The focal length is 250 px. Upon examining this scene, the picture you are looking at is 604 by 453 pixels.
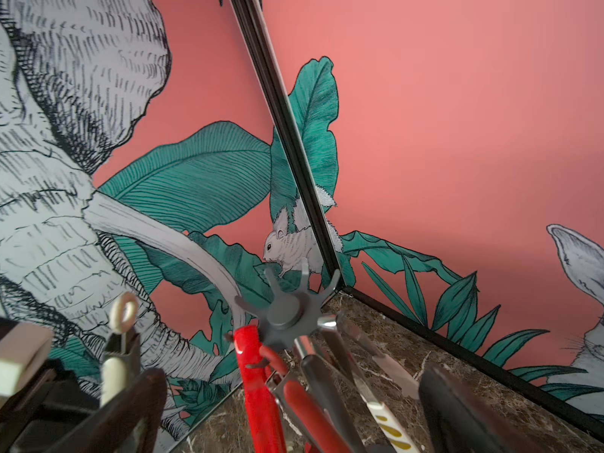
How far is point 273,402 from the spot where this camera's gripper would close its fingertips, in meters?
0.112

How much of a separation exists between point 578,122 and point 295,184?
491mm

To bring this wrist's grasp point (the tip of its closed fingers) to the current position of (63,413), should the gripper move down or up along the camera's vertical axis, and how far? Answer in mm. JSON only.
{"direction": "down", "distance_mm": 86}

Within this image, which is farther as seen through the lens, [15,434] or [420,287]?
[420,287]

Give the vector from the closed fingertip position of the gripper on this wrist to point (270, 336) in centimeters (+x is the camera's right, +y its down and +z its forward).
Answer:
(-1.9, 2.0, 8.4)

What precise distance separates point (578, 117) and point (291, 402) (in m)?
0.369

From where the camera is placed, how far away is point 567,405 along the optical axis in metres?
0.424

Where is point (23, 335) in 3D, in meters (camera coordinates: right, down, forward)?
(-0.187, 0.068, 0.158)

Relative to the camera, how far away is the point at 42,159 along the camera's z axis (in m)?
0.365

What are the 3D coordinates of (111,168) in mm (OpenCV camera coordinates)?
(-327, -92, 418)

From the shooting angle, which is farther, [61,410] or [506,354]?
[506,354]

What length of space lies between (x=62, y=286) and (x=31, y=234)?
0.091m

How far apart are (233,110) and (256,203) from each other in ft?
0.638

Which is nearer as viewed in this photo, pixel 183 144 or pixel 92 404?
pixel 92 404

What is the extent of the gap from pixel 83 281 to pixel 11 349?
1.122 feet

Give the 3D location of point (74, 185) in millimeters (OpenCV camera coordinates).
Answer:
(-371, -62, 393)

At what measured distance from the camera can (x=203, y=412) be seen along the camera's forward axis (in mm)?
622

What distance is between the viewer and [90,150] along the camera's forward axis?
39.8cm

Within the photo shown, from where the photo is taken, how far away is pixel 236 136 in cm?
54.7

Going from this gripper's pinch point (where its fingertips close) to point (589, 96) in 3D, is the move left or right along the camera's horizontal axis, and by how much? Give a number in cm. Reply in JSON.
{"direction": "right", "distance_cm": 27.9}

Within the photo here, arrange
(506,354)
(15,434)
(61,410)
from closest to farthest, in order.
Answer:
1. (15,434)
2. (61,410)
3. (506,354)

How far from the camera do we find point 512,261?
0.389m

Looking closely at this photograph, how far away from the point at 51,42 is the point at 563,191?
69.2 cm

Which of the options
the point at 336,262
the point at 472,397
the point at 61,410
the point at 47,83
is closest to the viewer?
the point at 472,397

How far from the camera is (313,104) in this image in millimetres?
530

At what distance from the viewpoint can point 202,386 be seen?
0.608m

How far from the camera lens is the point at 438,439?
84 millimetres
